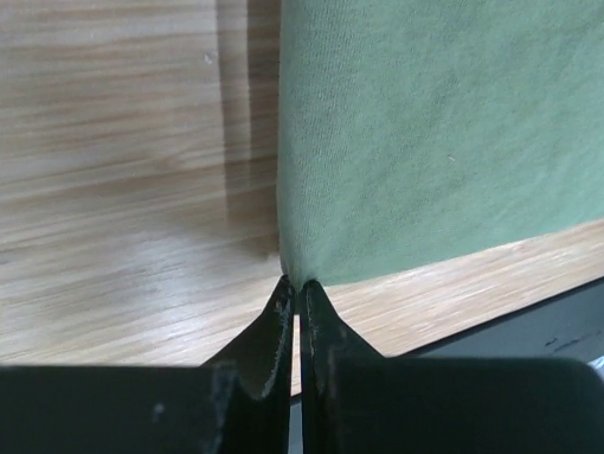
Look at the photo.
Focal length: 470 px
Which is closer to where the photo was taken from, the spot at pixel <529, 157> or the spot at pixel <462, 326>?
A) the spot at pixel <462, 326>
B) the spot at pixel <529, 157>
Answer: B) the spot at pixel <529, 157>
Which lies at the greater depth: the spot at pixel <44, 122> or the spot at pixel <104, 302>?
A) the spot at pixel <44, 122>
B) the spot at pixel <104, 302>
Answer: B) the spot at pixel <104, 302>
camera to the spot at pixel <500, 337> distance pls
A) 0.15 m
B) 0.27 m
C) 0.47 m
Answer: B) 0.27 m
